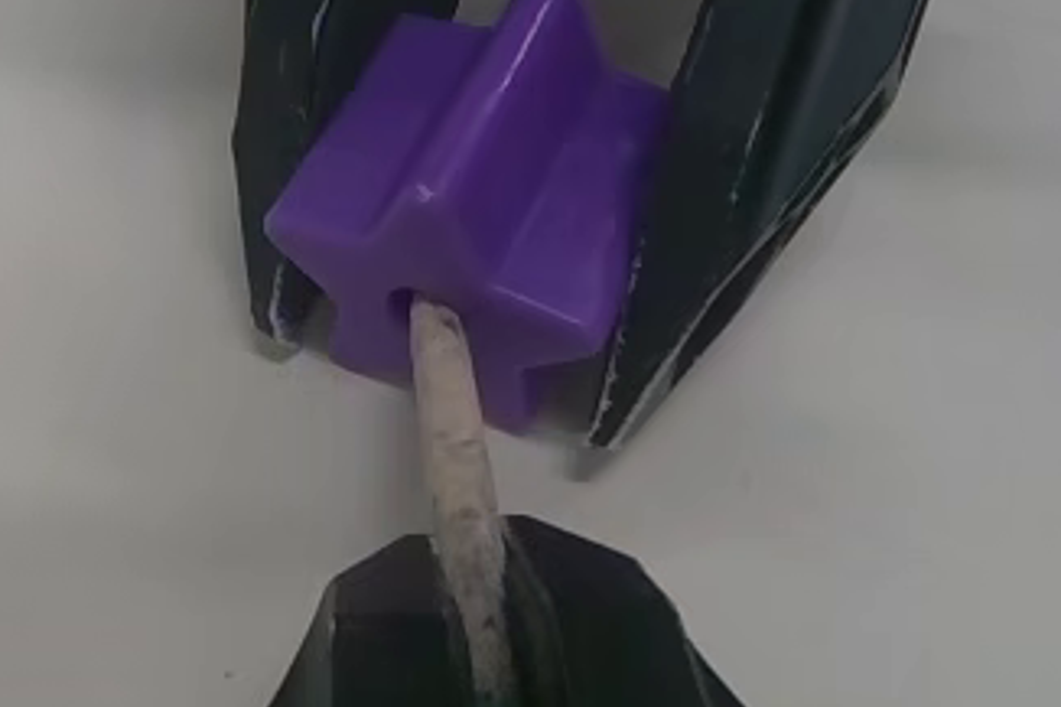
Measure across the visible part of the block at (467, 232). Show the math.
True span ≈ 3.8 cm
Endpoints: (370, 377), (598, 39)
Span in pixels = √((598 − 370)² + (377 − 39)²) = 408 px
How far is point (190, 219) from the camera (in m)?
0.140
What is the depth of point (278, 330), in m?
0.125
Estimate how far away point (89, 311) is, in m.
0.134
